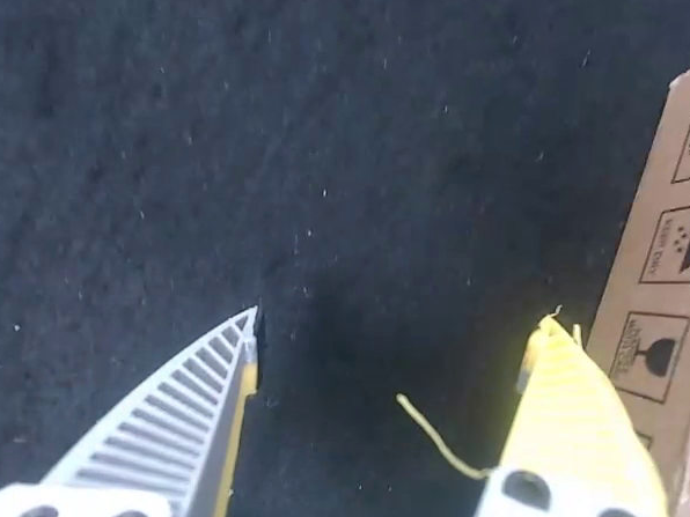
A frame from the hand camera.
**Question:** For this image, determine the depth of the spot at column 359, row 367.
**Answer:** The depth is 15.7 cm.

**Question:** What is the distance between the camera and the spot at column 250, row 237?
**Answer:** Looks like 15.5 cm.

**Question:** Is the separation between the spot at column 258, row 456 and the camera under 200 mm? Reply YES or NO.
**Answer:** YES.

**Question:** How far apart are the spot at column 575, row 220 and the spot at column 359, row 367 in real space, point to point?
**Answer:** My estimate is 8.2 cm.

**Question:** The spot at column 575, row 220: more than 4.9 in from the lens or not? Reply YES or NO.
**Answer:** YES.

